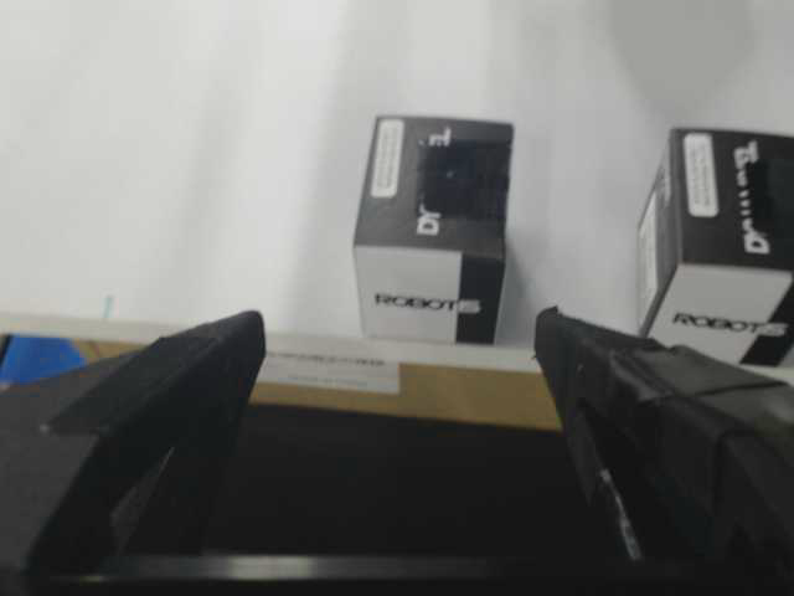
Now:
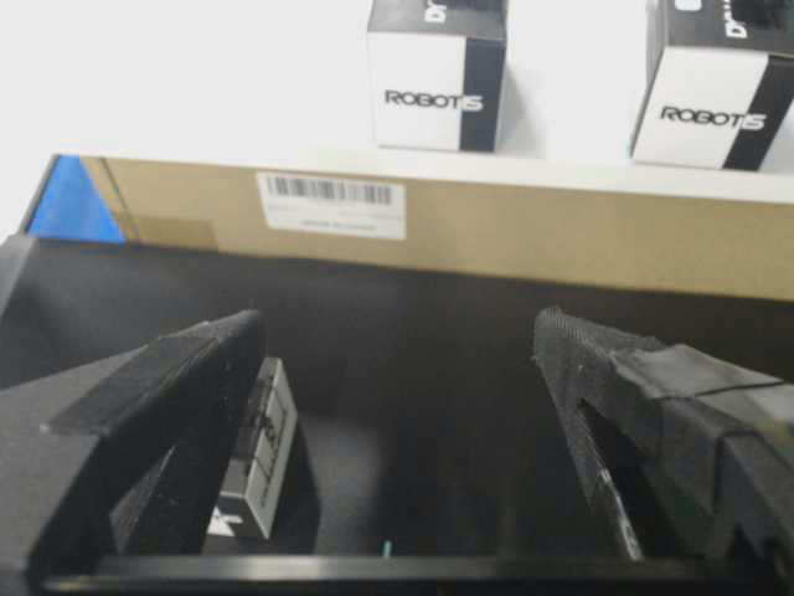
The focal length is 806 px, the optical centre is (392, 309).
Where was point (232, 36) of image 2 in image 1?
[213, 199]
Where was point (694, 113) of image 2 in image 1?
[709, 320]
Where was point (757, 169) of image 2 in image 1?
[776, 365]
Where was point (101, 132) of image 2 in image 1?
[72, 317]
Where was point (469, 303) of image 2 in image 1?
[468, 458]
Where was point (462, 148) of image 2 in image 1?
[458, 340]
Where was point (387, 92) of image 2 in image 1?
[378, 296]
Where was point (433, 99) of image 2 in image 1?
[427, 303]
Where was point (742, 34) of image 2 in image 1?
[763, 248]
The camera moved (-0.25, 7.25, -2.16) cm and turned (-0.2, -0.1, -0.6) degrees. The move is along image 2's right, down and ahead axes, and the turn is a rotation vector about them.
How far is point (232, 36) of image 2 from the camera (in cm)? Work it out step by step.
Match in image 1: (213, 199)
Lens distortion: small
Without the rotation = (213, 199) rotated by (0.2, 0.1, 0.6) degrees = (216, 194)
Shift in y = 194 - 36 = 158 px
Pixels from centre = 194 - 309 = -115 px
Depth = (focal length * move down - pixels from centre * move ahead) / shift = (806 * 7.25 - (-115) * (-2.16)) / 158 = (5843.5 - 248.4) / 158 = 5595.1 / 158 = 35.4 cm
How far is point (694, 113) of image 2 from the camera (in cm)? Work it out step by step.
Match in image 1: (709, 320)
Lens distortion: small
Without the rotation = (709, 320) rotated by (0.2, 0.1, 0.6) degrees = (710, 321)
Shift in y = 321 - 113 = 208 px
Pixels from centre = 321 - 309 = 12 px
Depth = (focal length * move down - pixels from centre * move ahead) / shift = (806 * 7.25 - 12 * (-2.16)) / 208 = (5843.5 - (-25.92)) / 208 = 5869.42 / 208 = 28.2 cm
